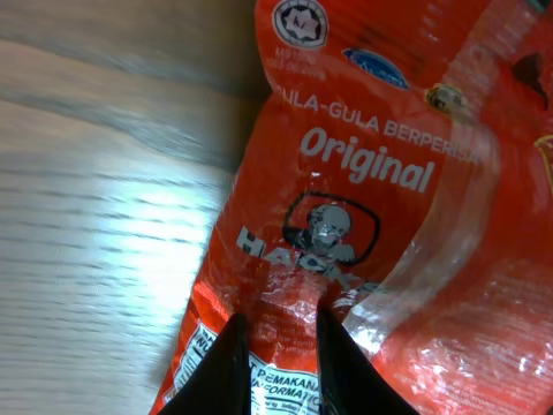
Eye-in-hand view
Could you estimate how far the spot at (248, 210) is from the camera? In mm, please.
94 millimetres

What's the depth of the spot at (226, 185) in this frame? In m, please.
0.107 metres

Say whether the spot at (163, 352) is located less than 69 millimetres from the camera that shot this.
Nope

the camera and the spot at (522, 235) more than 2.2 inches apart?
Yep

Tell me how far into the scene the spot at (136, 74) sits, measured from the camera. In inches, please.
3.7 inches

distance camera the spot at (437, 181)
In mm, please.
96 millimetres

